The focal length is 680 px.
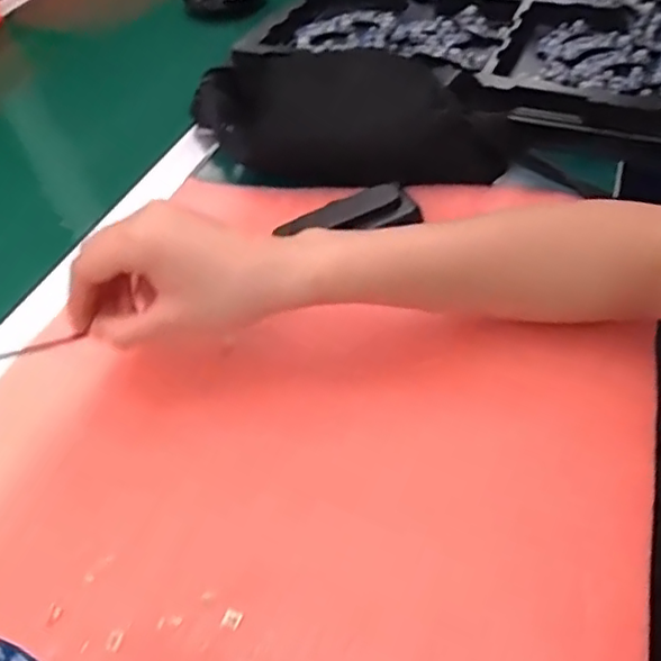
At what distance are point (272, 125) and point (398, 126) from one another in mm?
107

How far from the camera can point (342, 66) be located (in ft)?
1.720

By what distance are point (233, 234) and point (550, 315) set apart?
19.0 cm

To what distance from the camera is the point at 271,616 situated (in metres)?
0.323

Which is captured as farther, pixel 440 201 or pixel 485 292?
pixel 440 201

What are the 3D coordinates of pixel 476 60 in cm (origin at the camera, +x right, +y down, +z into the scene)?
(14.1, -26.2, 63.3)

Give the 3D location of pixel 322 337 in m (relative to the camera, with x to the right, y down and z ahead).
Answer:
(-0.004, 0.004, 0.405)

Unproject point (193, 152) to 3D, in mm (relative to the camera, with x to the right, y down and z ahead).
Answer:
(-134, -176, 664)

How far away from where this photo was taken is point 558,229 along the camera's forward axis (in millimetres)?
365

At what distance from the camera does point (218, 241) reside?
0.363 m

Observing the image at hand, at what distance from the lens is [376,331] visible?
403 mm

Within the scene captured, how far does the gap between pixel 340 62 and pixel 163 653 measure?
1.383 feet

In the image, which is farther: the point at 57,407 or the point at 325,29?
the point at 325,29

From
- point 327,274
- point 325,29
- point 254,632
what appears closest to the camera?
point 254,632

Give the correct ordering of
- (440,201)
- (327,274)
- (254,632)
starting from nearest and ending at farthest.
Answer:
(254,632) < (327,274) < (440,201)

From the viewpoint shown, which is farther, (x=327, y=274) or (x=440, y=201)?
(x=440, y=201)

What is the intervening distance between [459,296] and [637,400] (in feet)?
0.379

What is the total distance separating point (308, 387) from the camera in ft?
1.295

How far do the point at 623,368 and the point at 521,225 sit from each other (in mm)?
103

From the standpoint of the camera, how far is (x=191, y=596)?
33.3cm

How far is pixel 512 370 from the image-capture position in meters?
0.392

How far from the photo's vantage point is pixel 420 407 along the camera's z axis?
0.386 m

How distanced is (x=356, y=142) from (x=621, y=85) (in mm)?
264
